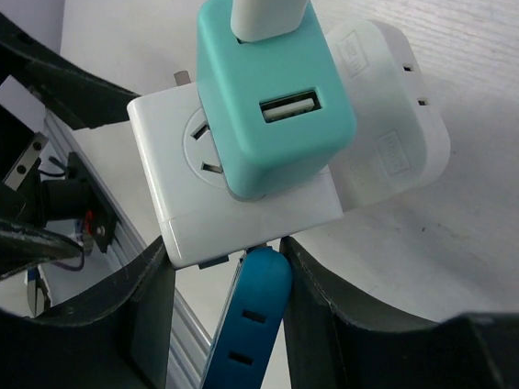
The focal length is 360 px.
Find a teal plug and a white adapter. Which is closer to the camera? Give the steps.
Teal plug: at (276, 105), depth ~ 7.6 cm
White adapter: at (397, 154), depth ~ 11.8 cm
Depths: 7.6 < 11.8
Closer to the camera: teal plug
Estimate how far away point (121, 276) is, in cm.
9.7
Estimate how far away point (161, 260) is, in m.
0.113
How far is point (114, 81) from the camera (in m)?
0.484
